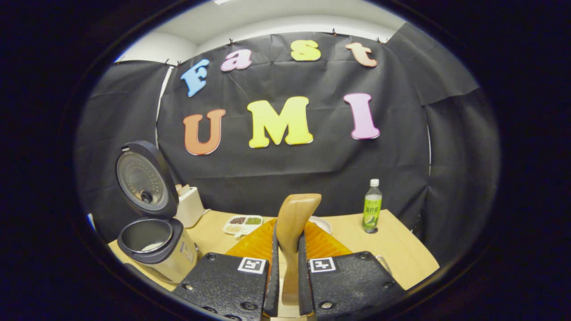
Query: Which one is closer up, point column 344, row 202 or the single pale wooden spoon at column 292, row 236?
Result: The nearer one is the single pale wooden spoon at column 292, row 236.
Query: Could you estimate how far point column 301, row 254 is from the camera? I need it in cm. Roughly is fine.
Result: Somewhere near 7 centimeters.
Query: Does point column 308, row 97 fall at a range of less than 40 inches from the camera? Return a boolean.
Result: True
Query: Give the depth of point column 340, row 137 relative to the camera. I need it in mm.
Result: Maybe 744 millimeters.
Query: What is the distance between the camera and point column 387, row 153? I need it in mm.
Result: Estimated at 686 millimeters.
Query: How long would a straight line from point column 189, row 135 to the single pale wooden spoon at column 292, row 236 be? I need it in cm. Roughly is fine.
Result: Best guess: 99 centimeters.
